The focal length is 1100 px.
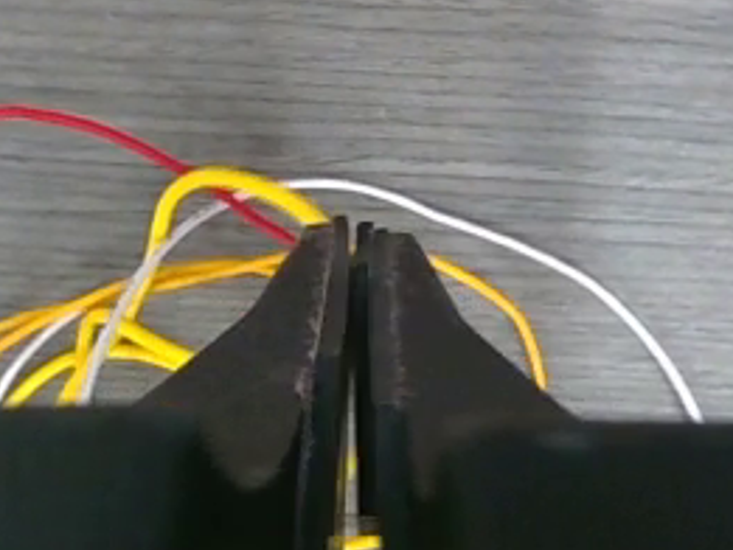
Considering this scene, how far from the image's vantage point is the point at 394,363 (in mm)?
96

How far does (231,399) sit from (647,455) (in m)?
0.058

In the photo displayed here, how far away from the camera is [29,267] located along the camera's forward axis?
21.9 cm

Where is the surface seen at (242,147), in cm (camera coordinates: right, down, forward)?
(-2.4, -2.5, 21.3)

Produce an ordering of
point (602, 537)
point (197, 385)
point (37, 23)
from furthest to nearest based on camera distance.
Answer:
point (37, 23) > point (197, 385) > point (602, 537)

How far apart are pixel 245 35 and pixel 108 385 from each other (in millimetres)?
75

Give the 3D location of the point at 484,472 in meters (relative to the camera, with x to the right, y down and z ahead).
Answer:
(0.004, 0.007, 0.042)

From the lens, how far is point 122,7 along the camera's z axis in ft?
0.680

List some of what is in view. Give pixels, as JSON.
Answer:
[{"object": "cables", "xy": [217, 195]}]

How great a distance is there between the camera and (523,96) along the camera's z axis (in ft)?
0.693

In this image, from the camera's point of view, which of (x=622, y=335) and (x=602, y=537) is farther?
(x=622, y=335)

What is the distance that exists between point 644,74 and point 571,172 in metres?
0.024

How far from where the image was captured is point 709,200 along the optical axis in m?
0.216

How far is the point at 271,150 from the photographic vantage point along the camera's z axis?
0.214 meters

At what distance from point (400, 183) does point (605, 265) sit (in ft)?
0.144

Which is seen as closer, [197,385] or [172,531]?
[172,531]

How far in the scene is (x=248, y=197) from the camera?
0.213 metres

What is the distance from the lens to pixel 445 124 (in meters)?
0.213
